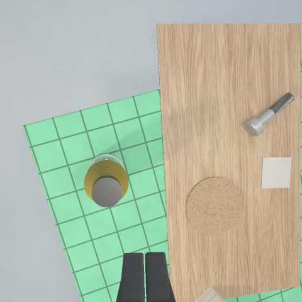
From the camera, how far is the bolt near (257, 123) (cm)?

38.9 cm

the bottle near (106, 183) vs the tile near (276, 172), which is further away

the tile

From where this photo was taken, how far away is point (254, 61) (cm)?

41.1 cm

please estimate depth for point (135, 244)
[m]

0.405 m

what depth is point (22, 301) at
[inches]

47.1 in

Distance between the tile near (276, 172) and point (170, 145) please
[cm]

18.9 cm

